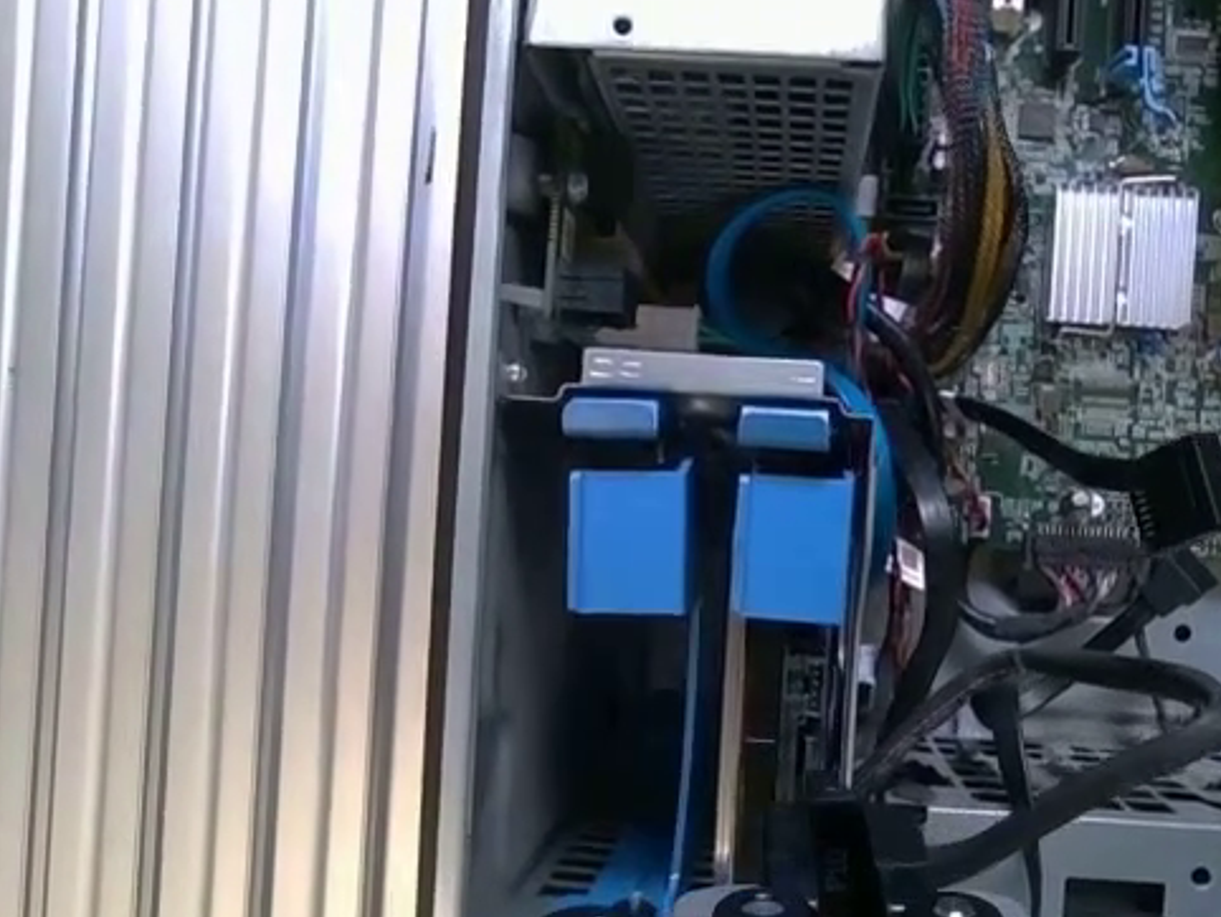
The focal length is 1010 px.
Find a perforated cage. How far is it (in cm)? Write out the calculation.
Location: (718, 132)
Endpoints: (623, 134), (866, 146)
Apparent size = √((866 - 623)² + (146 - 134)²) = 243 px
Actual size ≈ 5.0 cm
Distance = focal length × actual size / apparent size = 1010 × 5.0 / 243 = 20.8 cm
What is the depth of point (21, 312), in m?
0.34
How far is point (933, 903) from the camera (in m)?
0.12
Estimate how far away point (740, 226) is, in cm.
24.1
